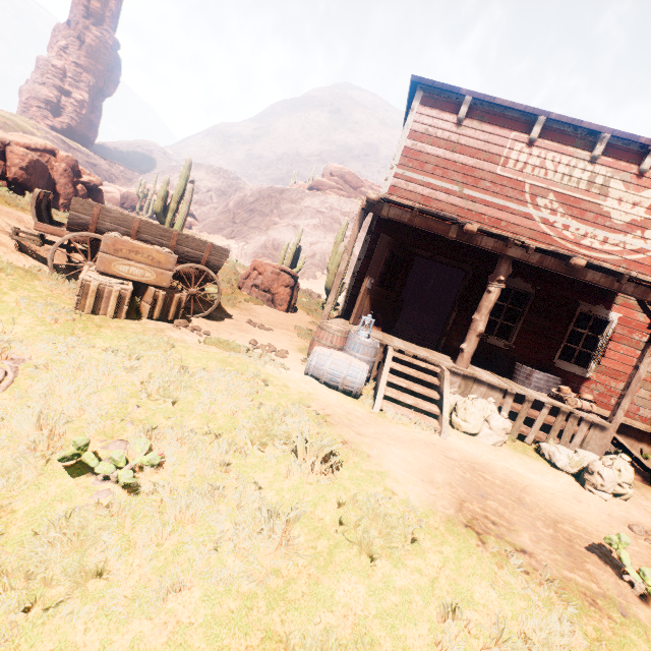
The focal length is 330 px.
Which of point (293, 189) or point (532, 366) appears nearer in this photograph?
point (532, 366)

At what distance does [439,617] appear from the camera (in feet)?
7.96

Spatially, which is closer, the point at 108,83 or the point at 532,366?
the point at 532,366

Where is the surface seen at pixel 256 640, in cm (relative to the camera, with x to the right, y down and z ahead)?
(-44, 200, 207)

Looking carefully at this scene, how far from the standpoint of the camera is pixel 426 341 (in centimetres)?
1021

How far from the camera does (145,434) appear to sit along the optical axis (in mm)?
3172

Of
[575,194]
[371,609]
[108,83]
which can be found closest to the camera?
[371,609]

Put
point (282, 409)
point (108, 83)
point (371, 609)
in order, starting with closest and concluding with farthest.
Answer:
point (371, 609) → point (282, 409) → point (108, 83)

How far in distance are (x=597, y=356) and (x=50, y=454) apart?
34.6ft

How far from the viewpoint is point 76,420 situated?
319 centimetres

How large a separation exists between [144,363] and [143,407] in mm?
914

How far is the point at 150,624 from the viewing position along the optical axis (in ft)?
6.64

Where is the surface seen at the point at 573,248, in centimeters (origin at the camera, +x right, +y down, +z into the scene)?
(607, -188, 798)

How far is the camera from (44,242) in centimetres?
604

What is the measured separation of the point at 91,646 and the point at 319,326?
495 cm

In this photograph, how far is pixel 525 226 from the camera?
318 inches

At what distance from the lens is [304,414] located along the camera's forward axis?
4223 mm

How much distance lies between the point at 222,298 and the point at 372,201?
5.27 metres

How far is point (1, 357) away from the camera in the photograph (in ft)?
11.7

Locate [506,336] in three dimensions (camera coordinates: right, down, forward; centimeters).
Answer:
(765, 45, 1380)

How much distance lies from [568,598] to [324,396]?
3.35m

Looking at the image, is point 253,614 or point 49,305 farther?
point 49,305

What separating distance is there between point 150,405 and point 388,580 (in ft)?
9.39
